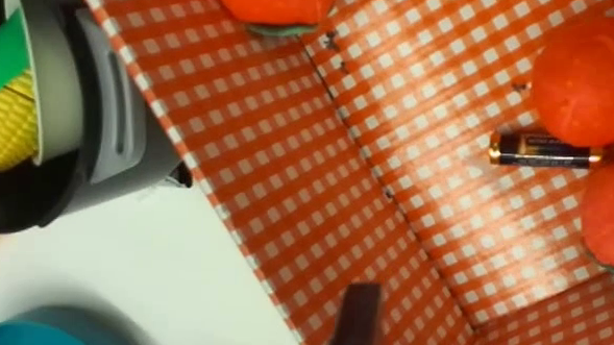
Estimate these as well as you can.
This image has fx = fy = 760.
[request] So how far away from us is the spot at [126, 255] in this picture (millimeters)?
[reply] It's roughly 425mm from the lens.
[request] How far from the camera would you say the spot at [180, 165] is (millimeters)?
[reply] Depth: 386mm.
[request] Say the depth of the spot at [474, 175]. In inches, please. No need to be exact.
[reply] Roughly 14in.
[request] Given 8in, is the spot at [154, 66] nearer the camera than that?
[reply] no
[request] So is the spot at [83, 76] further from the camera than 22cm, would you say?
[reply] yes
